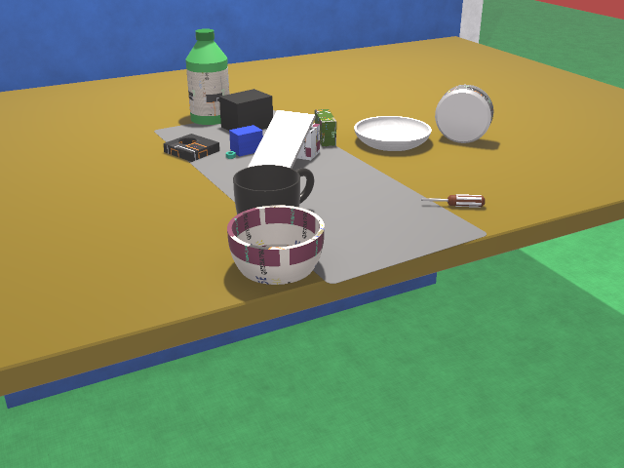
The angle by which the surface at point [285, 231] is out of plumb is 15°.
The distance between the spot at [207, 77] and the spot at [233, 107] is 7.2 centimetres.
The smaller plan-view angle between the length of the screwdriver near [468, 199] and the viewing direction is 86°.
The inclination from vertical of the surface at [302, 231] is 11°.
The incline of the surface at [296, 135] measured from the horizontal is 26°.
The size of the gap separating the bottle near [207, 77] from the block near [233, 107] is 1.5 centimetres.
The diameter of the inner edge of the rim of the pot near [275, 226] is 9.2 centimetres.
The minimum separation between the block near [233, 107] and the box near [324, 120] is 7.6 centimetres.
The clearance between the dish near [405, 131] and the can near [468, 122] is 1.1 centimetres.
